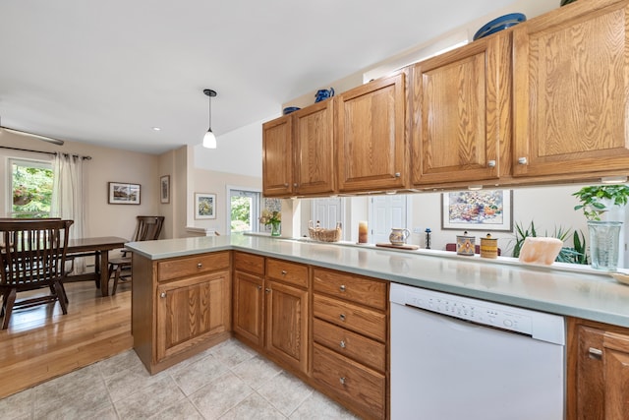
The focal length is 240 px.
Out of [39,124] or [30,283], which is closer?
[30,283]

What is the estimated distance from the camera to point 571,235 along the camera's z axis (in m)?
3.02

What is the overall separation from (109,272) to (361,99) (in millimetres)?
4090

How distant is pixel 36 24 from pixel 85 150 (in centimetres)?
352

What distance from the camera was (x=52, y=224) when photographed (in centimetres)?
255

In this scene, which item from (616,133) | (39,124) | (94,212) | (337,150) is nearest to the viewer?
(616,133)

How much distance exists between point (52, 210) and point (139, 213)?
122cm

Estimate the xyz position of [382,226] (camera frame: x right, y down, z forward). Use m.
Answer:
(1.21, 0.30, 4.26)

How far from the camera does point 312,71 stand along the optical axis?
2182mm

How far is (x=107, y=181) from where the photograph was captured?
455 centimetres

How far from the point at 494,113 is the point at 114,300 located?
4369 millimetres

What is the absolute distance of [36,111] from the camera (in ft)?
9.72

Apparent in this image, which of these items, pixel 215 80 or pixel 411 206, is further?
pixel 411 206

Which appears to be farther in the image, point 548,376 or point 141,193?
point 141,193

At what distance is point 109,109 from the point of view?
9.71 feet

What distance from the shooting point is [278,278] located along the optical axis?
5.77 ft

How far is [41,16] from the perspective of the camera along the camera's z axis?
5.08 feet

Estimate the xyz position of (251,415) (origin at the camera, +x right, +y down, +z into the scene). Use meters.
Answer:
(-0.37, 1.19, 1.39)

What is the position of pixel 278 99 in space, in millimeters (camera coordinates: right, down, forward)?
(-409, -1257, 2750)

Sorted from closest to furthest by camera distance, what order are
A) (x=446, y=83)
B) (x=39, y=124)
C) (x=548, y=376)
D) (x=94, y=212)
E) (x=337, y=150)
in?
(x=548, y=376)
(x=446, y=83)
(x=337, y=150)
(x=39, y=124)
(x=94, y=212)

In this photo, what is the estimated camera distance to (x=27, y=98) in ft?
8.64

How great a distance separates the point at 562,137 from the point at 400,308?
1.05 metres

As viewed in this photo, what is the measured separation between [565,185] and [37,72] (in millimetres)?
4049
